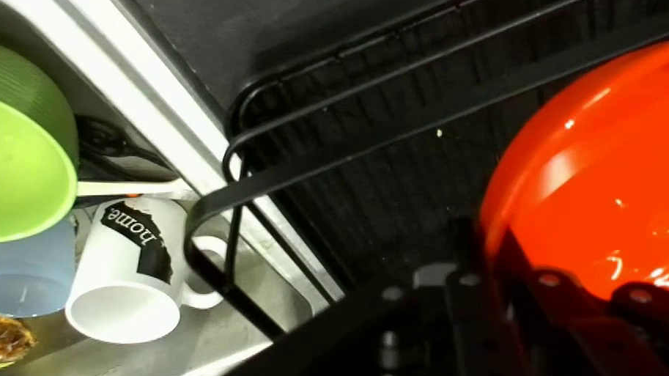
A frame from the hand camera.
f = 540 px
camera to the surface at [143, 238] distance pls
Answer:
~45.8 centimetres.
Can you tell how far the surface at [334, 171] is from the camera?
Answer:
~29.9 centimetres.
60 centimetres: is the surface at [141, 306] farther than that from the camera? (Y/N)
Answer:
N.
